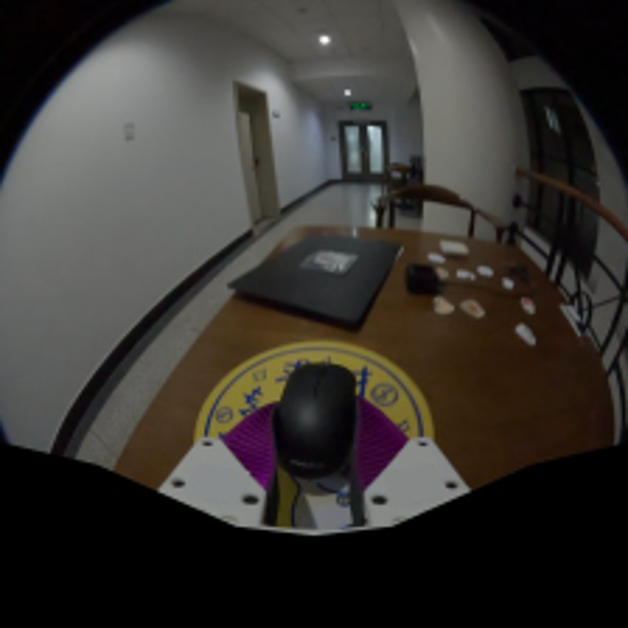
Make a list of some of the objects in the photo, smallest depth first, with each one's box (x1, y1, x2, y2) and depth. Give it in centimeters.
- yellow round mouse pad: [193, 342, 435, 530]; 24.7 cm
- small black box: [407, 264, 440, 294]; 35.3 cm
- black laptop: [230, 235, 404, 328]; 39.5 cm
- wooden chair: [373, 182, 507, 241]; 111.3 cm

